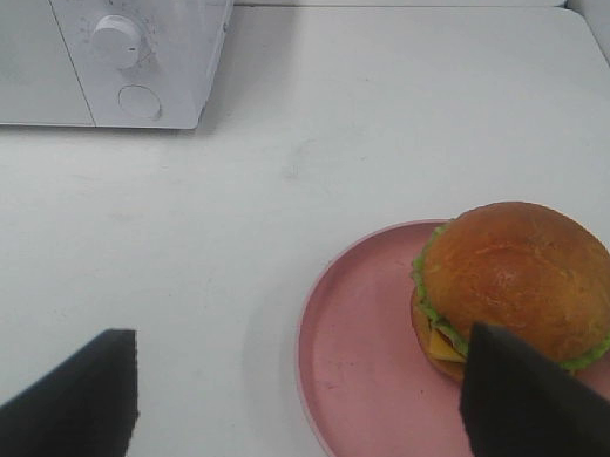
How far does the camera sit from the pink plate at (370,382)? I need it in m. 0.384
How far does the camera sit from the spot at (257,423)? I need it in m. 0.368
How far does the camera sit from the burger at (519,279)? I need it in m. 0.305
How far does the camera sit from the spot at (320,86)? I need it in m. 0.592
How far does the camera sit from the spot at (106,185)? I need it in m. 0.502
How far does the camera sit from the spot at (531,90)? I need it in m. 0.584
